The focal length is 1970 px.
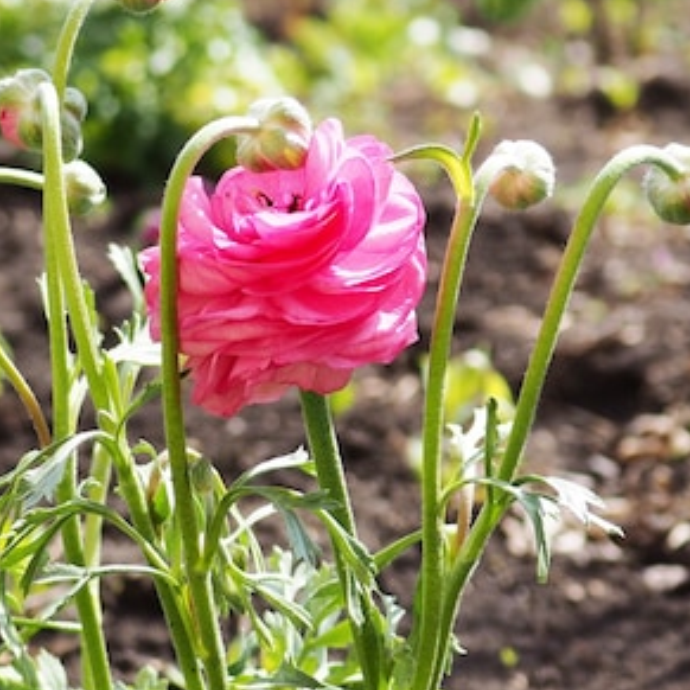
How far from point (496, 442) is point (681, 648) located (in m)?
1.39

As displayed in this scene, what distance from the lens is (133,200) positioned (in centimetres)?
445

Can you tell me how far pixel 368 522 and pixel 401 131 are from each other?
2.41 m

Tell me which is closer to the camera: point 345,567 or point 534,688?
point 345,567

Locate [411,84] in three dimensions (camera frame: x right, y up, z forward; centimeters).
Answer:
(19, 77, 588)

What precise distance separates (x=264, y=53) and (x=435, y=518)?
426 cm

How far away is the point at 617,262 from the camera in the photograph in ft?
14.3

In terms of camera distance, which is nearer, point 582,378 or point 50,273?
point 50,273

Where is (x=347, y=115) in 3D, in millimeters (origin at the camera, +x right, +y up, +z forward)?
(5, 604, 5226)

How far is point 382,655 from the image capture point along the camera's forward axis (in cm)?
141

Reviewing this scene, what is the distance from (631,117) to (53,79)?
14.1 feet

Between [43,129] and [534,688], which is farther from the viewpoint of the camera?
[534,688]

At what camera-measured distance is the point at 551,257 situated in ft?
14.1

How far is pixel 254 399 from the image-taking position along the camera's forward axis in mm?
1346

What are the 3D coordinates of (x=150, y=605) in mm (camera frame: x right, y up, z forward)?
(-267, -360, 2695)

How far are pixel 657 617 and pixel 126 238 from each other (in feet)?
5.72

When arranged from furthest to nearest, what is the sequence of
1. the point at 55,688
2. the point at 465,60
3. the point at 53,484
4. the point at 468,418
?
the point at 465,60 → the point at 468,418 → the point at 55,688 → the point at 53,484

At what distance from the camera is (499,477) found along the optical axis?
1.37 metres

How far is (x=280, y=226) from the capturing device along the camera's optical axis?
126 centimetres

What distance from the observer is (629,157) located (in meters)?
1.30

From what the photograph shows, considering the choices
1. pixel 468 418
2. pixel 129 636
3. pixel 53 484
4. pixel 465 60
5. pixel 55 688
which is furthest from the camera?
pixel 465 60

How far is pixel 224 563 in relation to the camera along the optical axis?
54.5 inches

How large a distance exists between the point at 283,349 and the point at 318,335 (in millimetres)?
25
